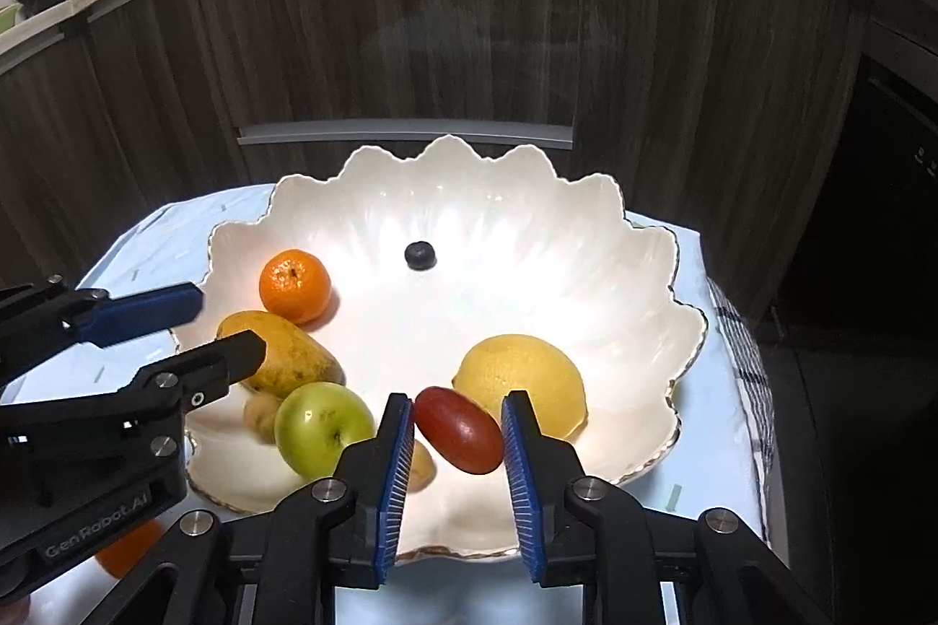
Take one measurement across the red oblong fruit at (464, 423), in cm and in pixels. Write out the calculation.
True size ≈ 1.6 cm
Edge pixels: (437, 451), (480, 408)
Size in pixels = √((480 - 437)² + (451 - 408)²) = 61 px
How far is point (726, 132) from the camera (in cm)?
52.1
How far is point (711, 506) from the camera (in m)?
0.173
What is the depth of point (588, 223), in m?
0.270
